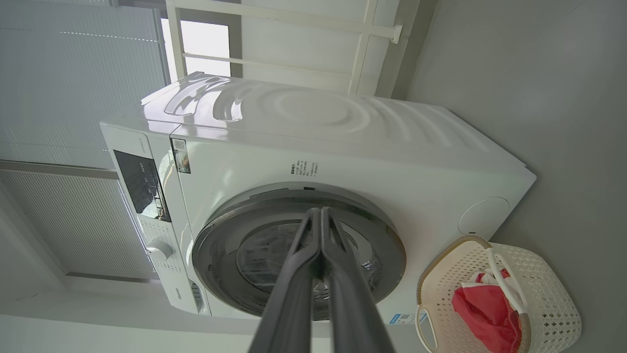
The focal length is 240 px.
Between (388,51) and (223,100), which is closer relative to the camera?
(223,100)

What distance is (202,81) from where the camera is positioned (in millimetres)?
591

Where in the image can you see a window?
[205,49]

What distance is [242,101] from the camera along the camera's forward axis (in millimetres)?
513

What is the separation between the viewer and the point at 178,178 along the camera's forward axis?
40.3 cm

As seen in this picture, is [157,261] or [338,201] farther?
[157,261]

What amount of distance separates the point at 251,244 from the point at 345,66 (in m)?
0.981

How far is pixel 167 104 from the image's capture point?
44.6 cm

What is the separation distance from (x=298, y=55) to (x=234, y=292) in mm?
1021

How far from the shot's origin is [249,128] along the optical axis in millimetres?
428

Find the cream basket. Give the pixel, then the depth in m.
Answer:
(543,274), 0.351 m

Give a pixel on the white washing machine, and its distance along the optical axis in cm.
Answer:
(391, 162), 40.9 cm

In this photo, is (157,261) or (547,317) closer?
(547,317)

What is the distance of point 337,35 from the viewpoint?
42.64 inches

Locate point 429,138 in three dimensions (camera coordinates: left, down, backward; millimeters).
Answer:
(-244, -72, -495)

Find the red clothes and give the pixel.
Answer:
[483,314]

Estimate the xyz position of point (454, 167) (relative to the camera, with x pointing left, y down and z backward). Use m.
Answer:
(-0.247, -0.010, -0.412)

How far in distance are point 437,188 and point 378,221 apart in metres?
0.126

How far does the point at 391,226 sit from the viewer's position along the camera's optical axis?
436mm

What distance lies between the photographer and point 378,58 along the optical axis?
44.42 inches

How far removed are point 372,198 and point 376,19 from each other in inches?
37.44
